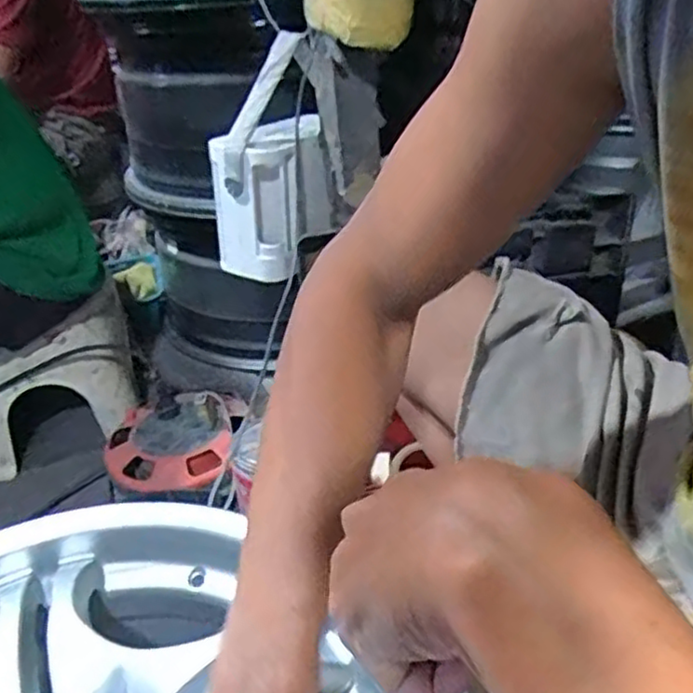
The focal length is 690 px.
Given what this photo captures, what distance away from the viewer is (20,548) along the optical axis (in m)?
0.570

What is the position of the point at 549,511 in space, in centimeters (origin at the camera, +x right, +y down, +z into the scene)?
(5.3, 4.3, 18.2)

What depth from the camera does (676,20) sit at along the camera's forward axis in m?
0.227

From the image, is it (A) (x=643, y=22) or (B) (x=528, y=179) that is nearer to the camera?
(A) (x=643, y=22)

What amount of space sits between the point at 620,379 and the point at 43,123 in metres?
1.247

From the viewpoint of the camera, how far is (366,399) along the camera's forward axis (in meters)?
0.394

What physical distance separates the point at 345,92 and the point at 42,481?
25.03 inches

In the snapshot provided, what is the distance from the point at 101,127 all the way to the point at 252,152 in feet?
2.895

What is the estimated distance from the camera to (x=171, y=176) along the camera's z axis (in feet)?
3.333

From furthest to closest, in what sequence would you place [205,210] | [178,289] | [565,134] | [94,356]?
[178,289] → [205,210] → [94,356] → [565,134]

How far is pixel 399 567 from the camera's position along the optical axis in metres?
0.206

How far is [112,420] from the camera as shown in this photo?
97.9cm

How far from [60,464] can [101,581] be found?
1.396 ft

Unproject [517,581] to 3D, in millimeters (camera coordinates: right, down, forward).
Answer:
(42, 58, 171)

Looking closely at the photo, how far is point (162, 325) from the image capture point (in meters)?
1.262

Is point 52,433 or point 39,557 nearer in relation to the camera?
point 39,557

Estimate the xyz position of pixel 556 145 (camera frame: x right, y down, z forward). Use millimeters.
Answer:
(93, -88, 305)

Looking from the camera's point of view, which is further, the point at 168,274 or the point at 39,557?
the point at 168,274

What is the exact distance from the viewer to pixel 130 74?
37.72 inches

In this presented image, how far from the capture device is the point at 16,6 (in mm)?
1279

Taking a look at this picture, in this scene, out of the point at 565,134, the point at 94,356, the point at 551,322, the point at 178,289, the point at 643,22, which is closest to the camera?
the point at 643,22

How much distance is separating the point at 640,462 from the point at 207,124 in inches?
31.73

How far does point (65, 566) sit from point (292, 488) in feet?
0.990
